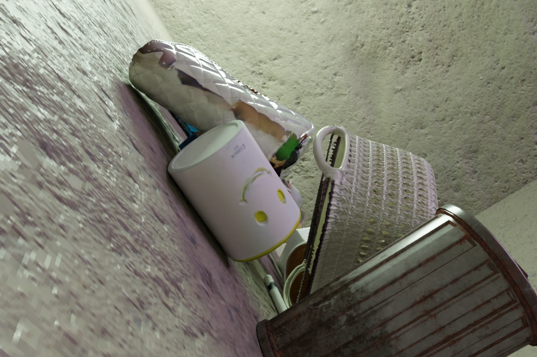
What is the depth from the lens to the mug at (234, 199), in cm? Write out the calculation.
Edges: (198, 137), (277, 248)
Real size across the view ≈ 12.6 cm
Size in the image = √((277 − 198)² + (248 − 137)²) = 136 px
Focal length ≈ 490 px
Distance from the camera = focal length × real size ÷ size in the image = 490 × 12.6 ÷ 136 = 45.4 cm
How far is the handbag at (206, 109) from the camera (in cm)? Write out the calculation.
Edges: (136, 52), (301, 155)
Real size across the view ≈ 21.4 cm
Size in the image = √((301 − 136)² + (155 − 52)²) = 195 px
Distance from the camera = focal length × real size ÷ size in the image = 490 × 21.4 ÷ 195 = 53.8 cm
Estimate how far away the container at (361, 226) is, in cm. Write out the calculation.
Edges: (328, 126), (292, 306)
Real size across the view ≈ 22.2 cm
Size in the image = √((328 − 292)² + (306 − 126)²) = 184 px
Distance from the camera = focal length × real size ÷ size in the image = 490 × 22.2 ÷ 184 = 59.1 cm
